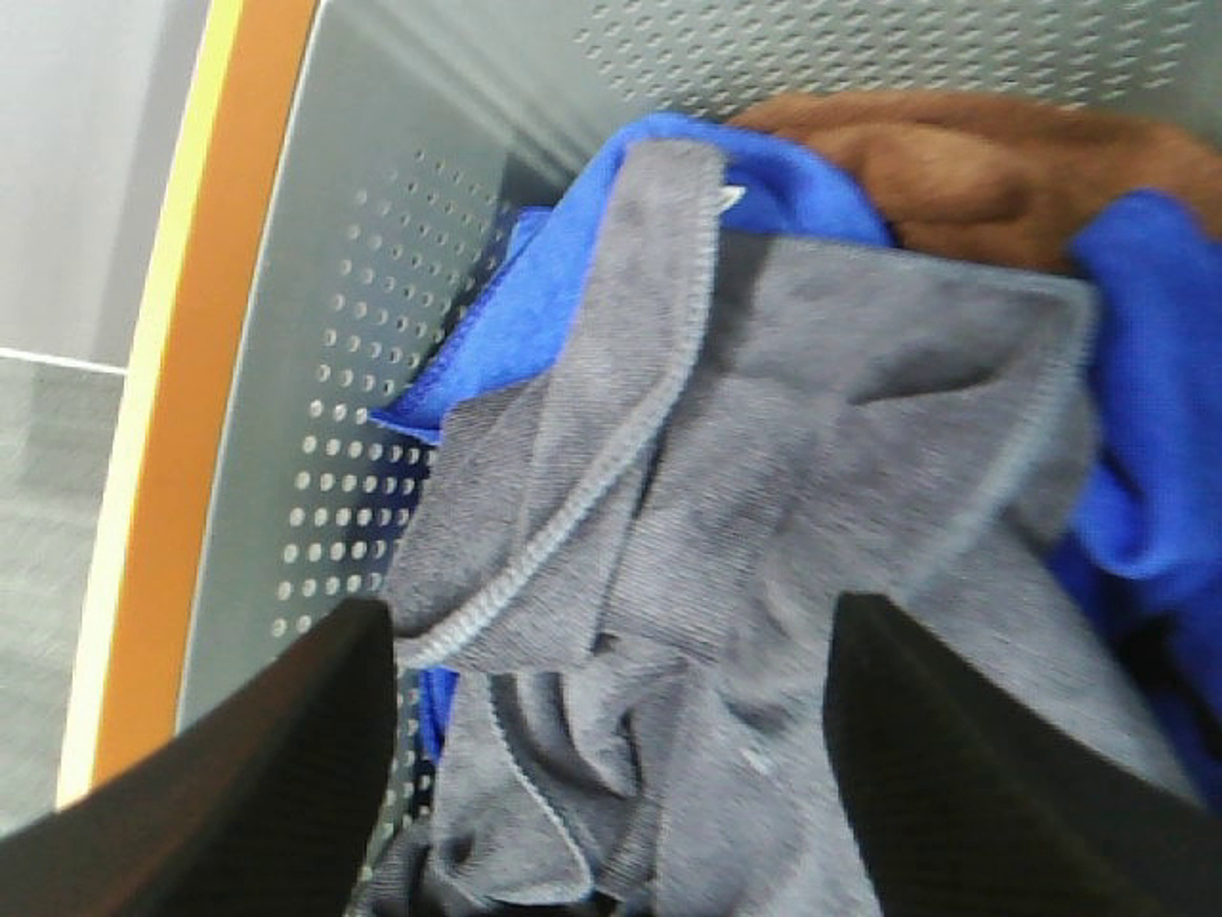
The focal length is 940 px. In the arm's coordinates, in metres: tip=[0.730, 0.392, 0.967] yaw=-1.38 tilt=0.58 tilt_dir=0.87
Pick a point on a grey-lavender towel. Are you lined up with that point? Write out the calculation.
Grey-lavender towel: at (764, 535)
Going straight down, the gripper lands at: (767, 590)
Error right in the image ~ -0.003 m
Error up in the image ~ 0.012 m
Image right, in the arm's axes = (cos(yaw), sin(yaw)) = (cos(-1.38), sin(-1.38)) = (0.190, -0.982)
Image up, in the arm's axes = (-sin(yaw), cos(yaw)) = (0.982, 0.190)
Move = error right * image right + error up * image up = -0.003 * (0.190, -0.982) + 0.012 * (0.982, 0.190) = (0.011, 0.005) m
New position = tip + move = (0.730, 0.392) + (0.011, 0.005) = (0.741, 0.397) m
Distance to move = sqrt(0.011**2 + 0.005**2) = 0.012 m
Lined up (within 0.02 m)? 0.012 < 0.02, so yes
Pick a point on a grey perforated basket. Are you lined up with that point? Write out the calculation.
Grey perforated basket: at (365, 381)
Going straight down, the gripper lands at: (767, 590)
Error right in the image ~ -0.123 m
Error up in the image ~ 0.053 m
Image right, in the arm's axes = (cos(yaw), sin(yaw)) = (cos(-1.38), sin(-1.38)) = (0.190, -0.982)
Image up, in the arm's axes = (-sin(yaw), cos(yaw)) = (0.982, 0.190)
Move = error right * image right + error up * image up = -0.123 * (0.190, -0.982) + 0.053 * (0.982, 0.190) = (0.029, 0.131) m
New position = tip + move = (0.730, 0.392) + (0.029, 0.131) = (0.759, 0.523) m
Distance to move = sqrt(0.029**2 + 0.131**2) = 0.134 m
Lined up (within 0.02 m)? 0.134 >= 0.02, so no
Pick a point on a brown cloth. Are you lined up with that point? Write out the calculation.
Brown cloth: at (957, 165)
Going straight down, the gripper lands at: (767, 590)
Error right in the image ~ 0.040 m
Error up in the image ~ 0.124 m
Image right, in the arm's axes = (cos(yaw), sin(yaw)) = (cos(-1.38), sin(-1.38)) = (0.190, -0.982)
Image up, in the arm's axes = (-sin(yaw), cos(yaw)) = (0.982, 0.190)
Move = error right * image right + error up * image up = 0.040 * (0.190, -0.982) + 0.124 * (0.982, 0.190) = (0.129, -0.016) m
New position = tip + move = (0.730, 0.392) + (0.129, -0.016) = (0.859, 0.376) m
Distance to move = sqrt(0.129**2 + (-0.016)**2) = 0.130 m
Lined up (within 0.02 m)? 0.130 >= 0.02, so no
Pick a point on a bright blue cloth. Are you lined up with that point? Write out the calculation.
Bright blue cloth: at (1146, 381)
Going straight down, the gripper lands at: (767, 590)
Error right in the image ~ 0.083 m
Error up in the image ~ 0.051 m
Image right, in the arm's axes = (cos(yaw), sin(yaw)) = (cos(-1.38), sin(-1.38)) = (0.190, -0.982)
Image up, in the arm's axes = (-sin(yaw), cos(yaw)) = (0.982, 0.190)
Move = error right * image right + error up * image up = 0.083 * (0.190, -0.982) + 0.051 * (0.982, 0.190) = (0.066, -0.072) m
New position = tip + move = (0.730, 0.392) + (0.066, -0.072) = (0.796, 0.320) m
Distance to move = sqrt(0.066**2 + (-0.072)**2) = 0.098 m
Lined up (within 0.02 m)? 0.098 >= 0.02, so no
